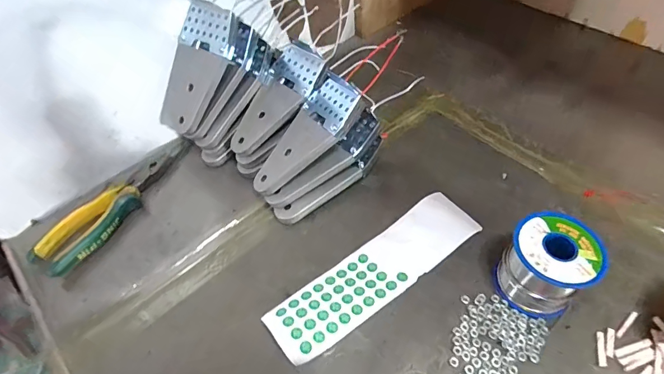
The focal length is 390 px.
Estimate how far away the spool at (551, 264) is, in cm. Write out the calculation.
Opposite edges: (580, 221), (519, 311)
Actual size ≈ 9.1 cm
Apparent size = sqrt((580 - 519)^2 + (311 - 221)^2) = 109 px
Distance from the camera = focal length * actual size / apparent size = 390 * 9.1 / 109 = 32.6 cm
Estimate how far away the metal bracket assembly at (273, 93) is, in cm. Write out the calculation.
Opposite edges: (305, 46), (239, 154)
Actual size ≈ 14.2 cm
Apparent size = sqrt((305 - 239)^2 + (154 - 46)^2) = 127 px
Distance from the camera = focal length * actual size / apparent size = 390 * 14.2 / 127 = 43.6 cm
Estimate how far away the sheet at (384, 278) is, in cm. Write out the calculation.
Opposite edges: (277, 345), (462, 210)
Actual size ≈ 21.0 cm
Apparent size = sqrt((462 - 277)^2 + (345 - 210)^2) = 229 px
Distance from the camera = focal length * actual size / apparent size = 390 * 21.0 / 229 = 35.8 cm
